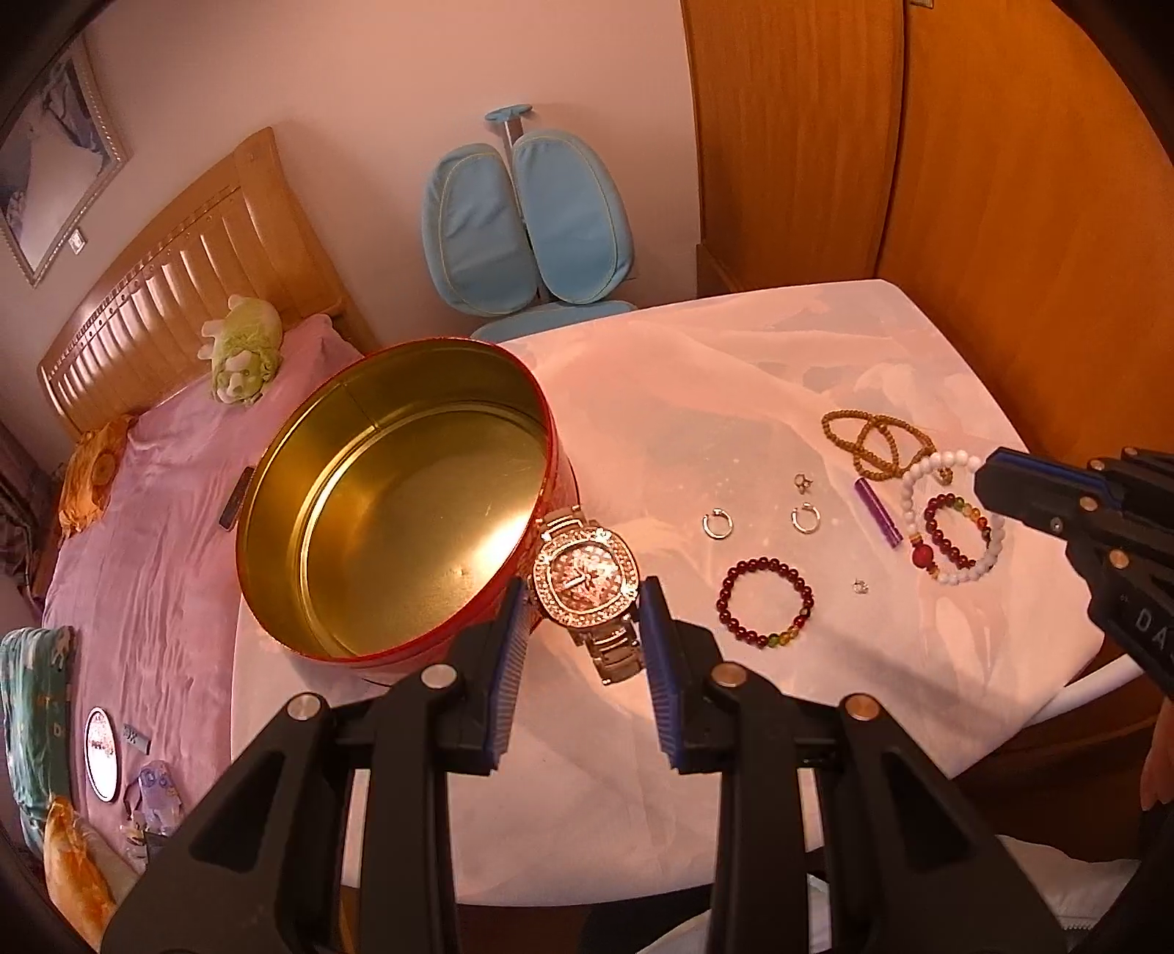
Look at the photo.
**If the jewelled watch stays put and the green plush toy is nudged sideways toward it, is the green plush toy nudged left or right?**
right

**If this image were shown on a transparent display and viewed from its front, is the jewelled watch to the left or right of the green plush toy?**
right

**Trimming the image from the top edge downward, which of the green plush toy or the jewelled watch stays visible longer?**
the jewelled watch

